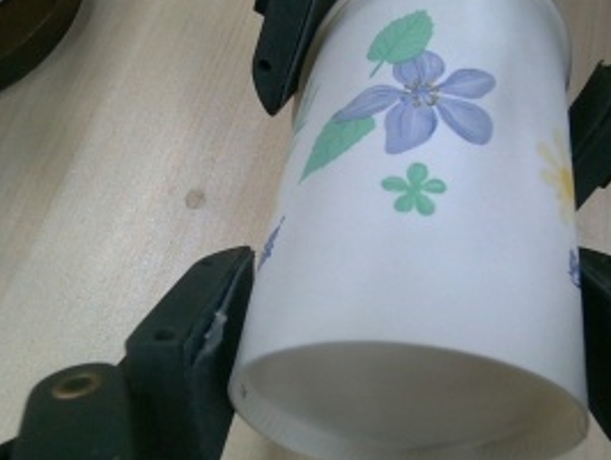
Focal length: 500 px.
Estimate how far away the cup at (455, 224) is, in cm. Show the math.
Real size ≈ 4.3 cm
Opposite edges: (272, 224), (573, 224)
Size in the image = 573 − 272 = 301 px
Distance = focal length × real size ÷ size in the image = 500 × 4.3 ÷ 301 = 7.1 cm
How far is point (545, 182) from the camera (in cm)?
6.8
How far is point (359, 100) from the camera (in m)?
0.072
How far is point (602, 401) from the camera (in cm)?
7.6
